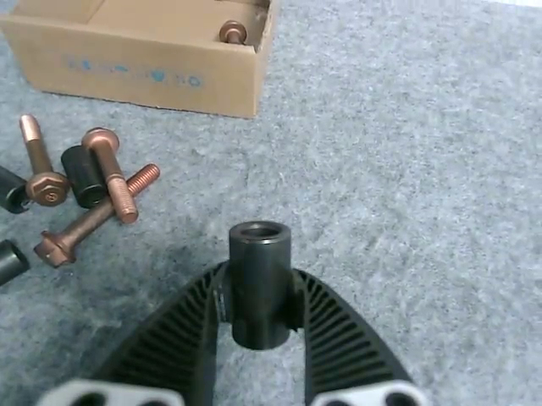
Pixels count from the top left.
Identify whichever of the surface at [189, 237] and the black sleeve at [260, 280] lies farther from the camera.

That's the surface at [189, 237].

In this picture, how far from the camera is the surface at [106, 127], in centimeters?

It's about 24.5 cm away.

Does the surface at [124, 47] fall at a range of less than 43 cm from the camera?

yes

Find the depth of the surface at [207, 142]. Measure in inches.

The depth is 9.5 in.

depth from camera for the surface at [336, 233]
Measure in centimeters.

The depth is 20.8 cm.

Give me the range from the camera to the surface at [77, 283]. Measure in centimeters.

Close to 18.3 cm.

